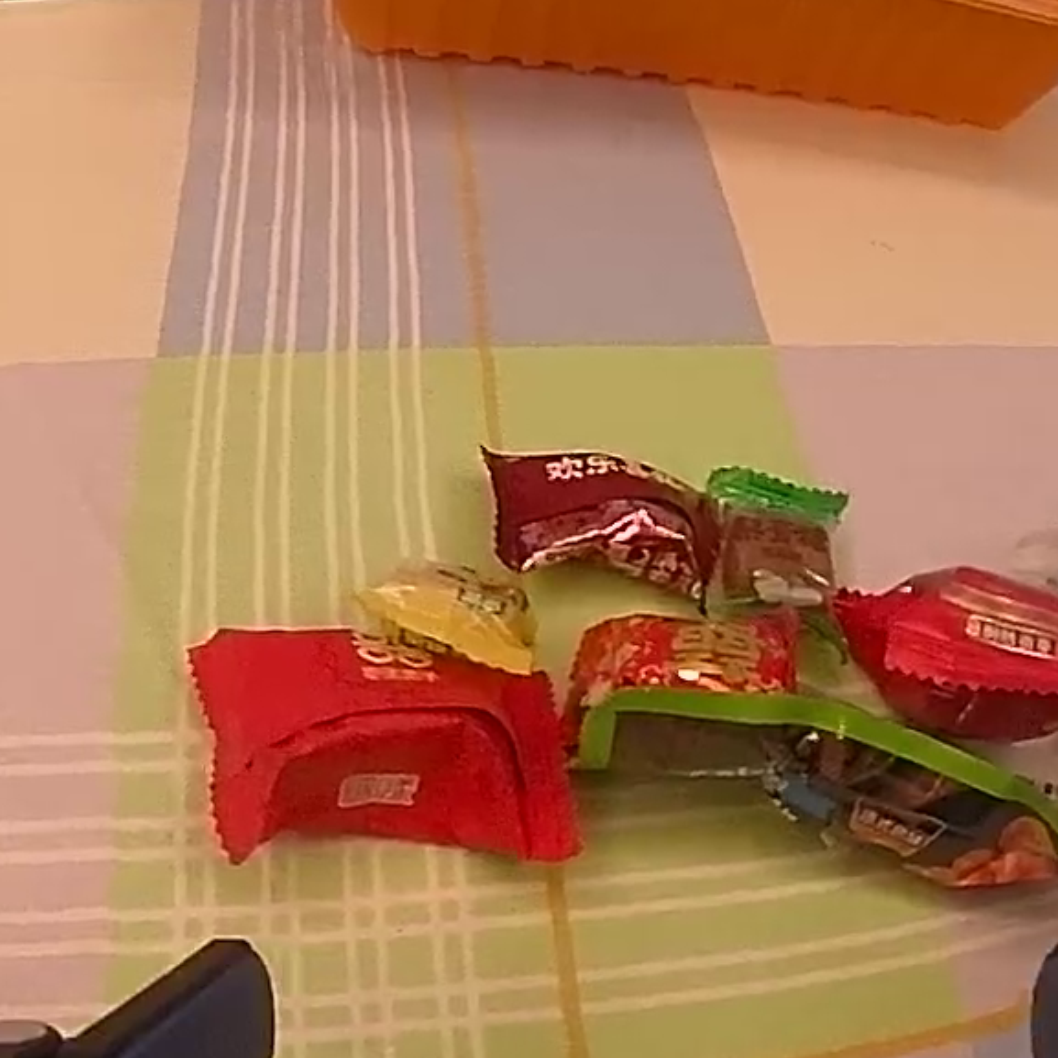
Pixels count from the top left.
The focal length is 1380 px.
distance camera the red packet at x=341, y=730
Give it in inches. 8.5 in.
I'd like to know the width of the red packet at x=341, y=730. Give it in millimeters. 34 mm.
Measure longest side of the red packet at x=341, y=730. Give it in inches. 2.3 in.
